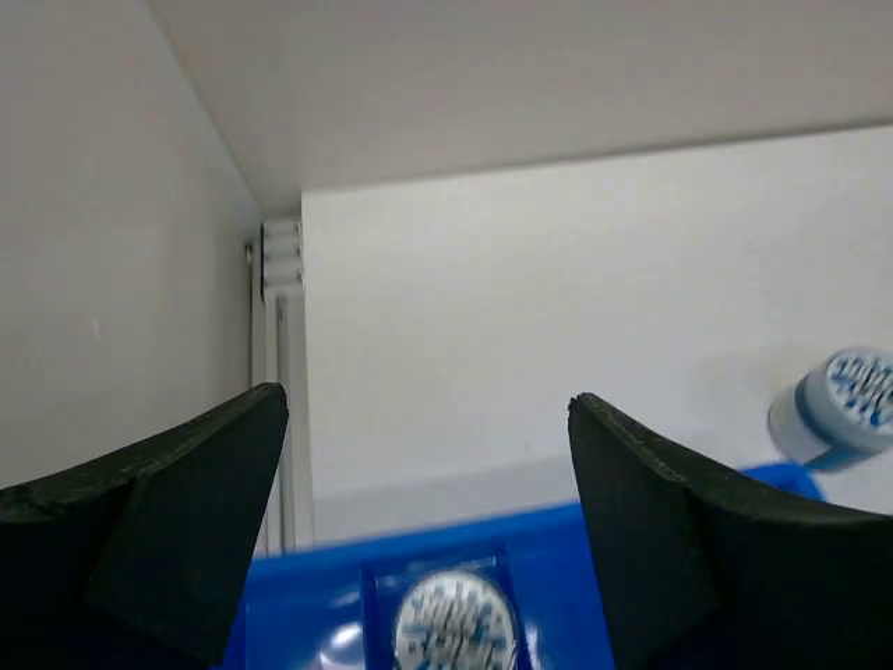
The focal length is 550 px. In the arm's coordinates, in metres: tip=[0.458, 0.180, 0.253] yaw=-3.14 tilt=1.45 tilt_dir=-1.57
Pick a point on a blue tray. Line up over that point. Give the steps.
Blue tray: at (317, 610)
Where the gripper would land: (438, 538)
Offset right in the image ~ -0.077 m
Offset up in the image ~ -0.027 m
Image right, in the arm's axes = (cos(yaw), sin(yaw)) = (cos(-3.14), sin(-3.14)) = (-1.000, -0.002)
Image up, in the arm's axes = (-sin(yaw), cos(yaw)) = (0.002, -1.000)
Move = offset right * image right + offset up * image up = -0.077 * (-1.000, -0.002) + (-0.027) * (0.002, -1.000) = (0.077, 0.027) m
Goal = tip + move = (0.458, 0.180) + (0.077, 0.027) = (0.535, 0.207) m
Length of the move = sqrt(0.077**2 + 0.027**2) = 0.082 m
Lined up before the move (within 0.02 m)? 0.082 >= 0.02, so no
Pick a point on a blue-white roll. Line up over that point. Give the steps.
Blue-white roll: at (832, 419)
Where the gripper would land: (438, 538)
Offset right in the image ~ 0.246 m
Offset up in the image ~ 0.079 m
Image right, in the arm's axes = (cos(yaw), sin(yaw)) = (cos(-3.14), sin(-3.14)) = (-1.000, -0.002)
Image up, in the arm's axes = (-sin(yaw), cos(yaw)) = (0.002, -1.000)
Move = offset right * image right + offset up * image up = 0.246 * (-1.000, -0.002) + 0.079 * (0.002, -1.000) = (-0.246, -0.079) m
Goal = tip + move = (0.458, 0.180) + (-0.246, -0.079) = (0.212, 0.101) m
Length of the move = sqrt((-0.246)**2 + (-0.079)**2) = 0.258 m
Lined up before the move (within 0.02 m)? 0.258 >= 0.02, so no
